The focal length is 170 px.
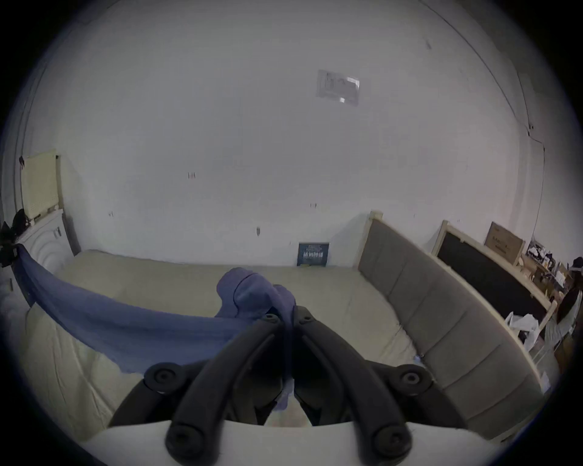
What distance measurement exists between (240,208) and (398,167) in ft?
2.935

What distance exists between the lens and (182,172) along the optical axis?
2.201ft

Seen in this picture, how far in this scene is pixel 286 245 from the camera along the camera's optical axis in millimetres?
908

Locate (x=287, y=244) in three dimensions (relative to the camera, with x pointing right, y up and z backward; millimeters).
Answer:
(-24, -56, -905)

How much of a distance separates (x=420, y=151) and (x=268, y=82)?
93.7 cm

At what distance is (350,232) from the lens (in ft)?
3.063

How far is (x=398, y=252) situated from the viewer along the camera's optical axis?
0.628 m

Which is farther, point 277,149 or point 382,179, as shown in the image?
point 382,179

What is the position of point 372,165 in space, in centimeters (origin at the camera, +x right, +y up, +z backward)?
(42.2, 35.4, -79.6)

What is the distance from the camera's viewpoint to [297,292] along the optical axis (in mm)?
719

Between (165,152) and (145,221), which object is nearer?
(165,152)

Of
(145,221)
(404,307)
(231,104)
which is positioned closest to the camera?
(404,307)

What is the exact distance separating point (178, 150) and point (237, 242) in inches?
21.49

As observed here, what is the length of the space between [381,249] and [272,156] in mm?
663

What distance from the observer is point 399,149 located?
2.539ft

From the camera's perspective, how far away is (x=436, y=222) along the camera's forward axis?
3.393 feet

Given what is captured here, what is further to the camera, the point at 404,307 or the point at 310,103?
the point at 310,103

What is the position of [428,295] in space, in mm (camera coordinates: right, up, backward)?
(460, -207, -437)

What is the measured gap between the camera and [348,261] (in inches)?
39.82

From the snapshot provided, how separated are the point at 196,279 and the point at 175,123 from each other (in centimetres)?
73.7

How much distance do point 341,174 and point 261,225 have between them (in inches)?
18.33

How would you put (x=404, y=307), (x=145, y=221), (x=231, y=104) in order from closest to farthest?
1. (x=404, y=307)
2. (x=231, y=104)
3. (x=145, y=221)

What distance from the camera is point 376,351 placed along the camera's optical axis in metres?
0.428
